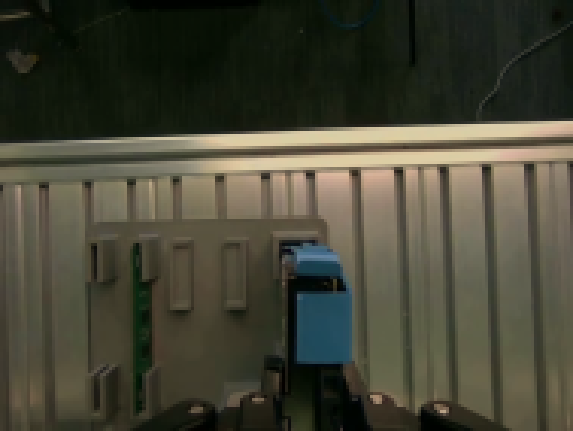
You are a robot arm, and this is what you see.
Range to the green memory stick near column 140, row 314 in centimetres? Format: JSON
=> {"answer_cm": 28.5}
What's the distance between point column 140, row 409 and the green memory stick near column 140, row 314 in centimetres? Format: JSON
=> {"answer_cm": 7.6}
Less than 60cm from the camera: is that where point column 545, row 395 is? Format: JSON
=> {"answer": true}
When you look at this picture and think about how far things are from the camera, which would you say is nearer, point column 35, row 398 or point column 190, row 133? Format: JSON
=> {"answer": "point column 35, row 398"}
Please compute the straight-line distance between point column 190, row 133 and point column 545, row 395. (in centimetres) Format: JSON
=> {"answer_cm": 106.4}
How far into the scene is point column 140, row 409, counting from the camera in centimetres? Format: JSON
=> {"answer_cm": 28.2}
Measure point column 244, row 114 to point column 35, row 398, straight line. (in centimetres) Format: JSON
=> {"answer_cm": 95.8}
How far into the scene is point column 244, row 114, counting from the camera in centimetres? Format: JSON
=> {"answer_cm": 112.7}
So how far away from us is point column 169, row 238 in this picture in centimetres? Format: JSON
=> {"answer_cm": 30.3}
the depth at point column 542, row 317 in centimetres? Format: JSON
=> {"answer_cm": 31.6}
